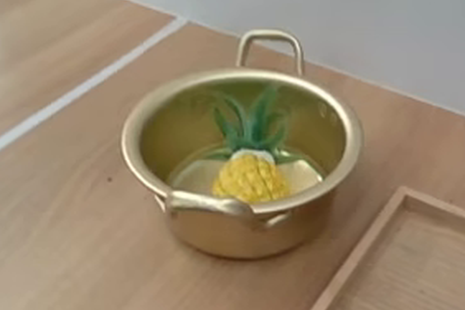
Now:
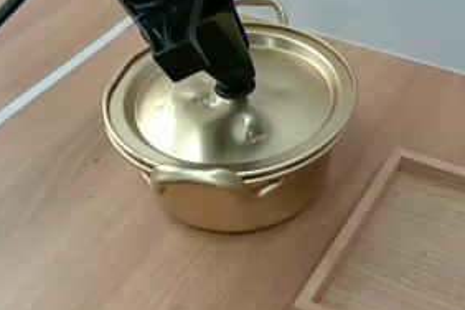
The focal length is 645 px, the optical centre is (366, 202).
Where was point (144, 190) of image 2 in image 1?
[154, 212]
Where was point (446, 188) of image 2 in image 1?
[447, 228]
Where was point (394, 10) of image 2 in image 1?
[406, 52]
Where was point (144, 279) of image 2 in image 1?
[149, 299]
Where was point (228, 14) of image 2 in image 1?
moved
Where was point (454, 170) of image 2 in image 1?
[456, 211]
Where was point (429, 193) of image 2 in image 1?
[430, 232]
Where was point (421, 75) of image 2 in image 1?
[428, 115]
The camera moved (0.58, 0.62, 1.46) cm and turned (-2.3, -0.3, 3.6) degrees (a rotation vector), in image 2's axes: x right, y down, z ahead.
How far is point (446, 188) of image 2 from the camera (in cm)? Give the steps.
In image 1: (447, 228)
Lens distortion: small
Corrected for the turn = (447, 228) rotated by (2.3, 0.3, -3.6) degrees = (451, 197)
Parallax in y = 197 - 188 = 9 px, too small to triangulate
Estimated depth ≈ 47.0 cm
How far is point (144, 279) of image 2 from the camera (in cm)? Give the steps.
In image 1: (149, 299)
Lens distortion: small
Corrected for the turn = (149, 299) rotated by (2.3, 0.3, -3.6) degrees = (160, 286)
Parallax in x = 160 - 144 = 16 px
Pixels from centre = 160 - 366 = -206 px
Depth = (focal length · move right - pixels from centre · move ahead) / parallax = (645 · 0.58 - (-206) · 1.46) / 16 = (374.1 - (-300.76)) / 16 = 674.86 / 16 = 42.2 cm
